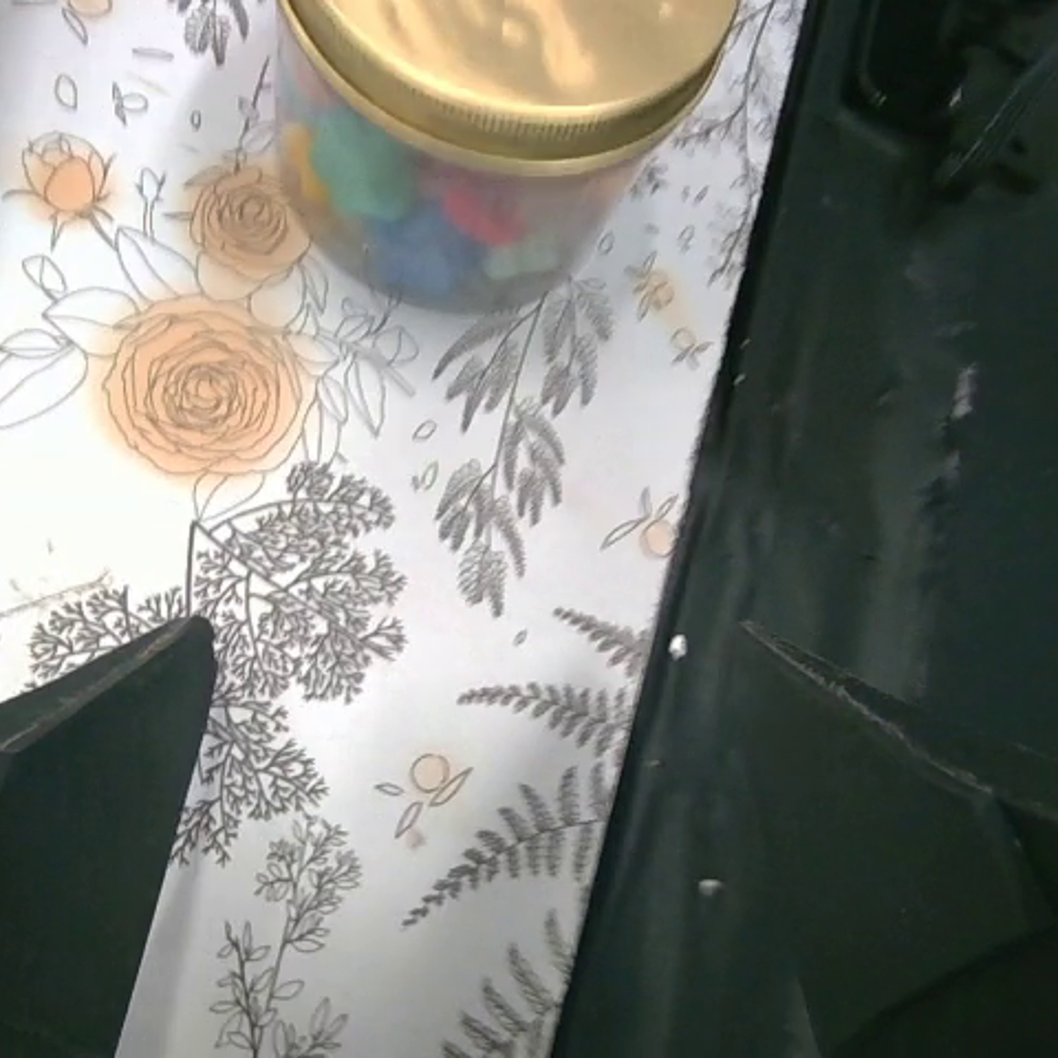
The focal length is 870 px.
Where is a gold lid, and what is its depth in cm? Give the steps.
Location: (558, 87)
Endpoints: (336, 85), (706, 85)
Apparent size = 706 - 336 = 370 px
Actual size ≈ 6.4 cm
Distance from the camera = focal length × actual size / apparent size = 870 × 6.4 / 370 = 15.0 cm
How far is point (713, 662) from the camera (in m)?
0.191
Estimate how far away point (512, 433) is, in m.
0.194
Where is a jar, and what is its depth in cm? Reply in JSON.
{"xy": [463, 137], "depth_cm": 14.2}
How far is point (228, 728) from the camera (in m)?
0.162
